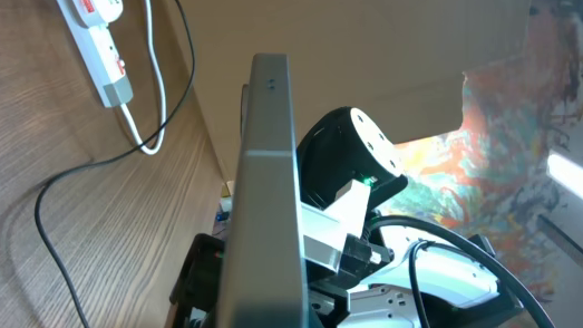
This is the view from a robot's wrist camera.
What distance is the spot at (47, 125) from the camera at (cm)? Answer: roughly 34.7 cm
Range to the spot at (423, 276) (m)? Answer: roughly 0.368 m
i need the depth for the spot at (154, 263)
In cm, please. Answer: roughly 51.1 cm
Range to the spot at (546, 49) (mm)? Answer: roughly 2489 mm
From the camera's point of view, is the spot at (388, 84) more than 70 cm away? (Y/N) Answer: Y
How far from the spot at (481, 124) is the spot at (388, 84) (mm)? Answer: roughly 2127 mm
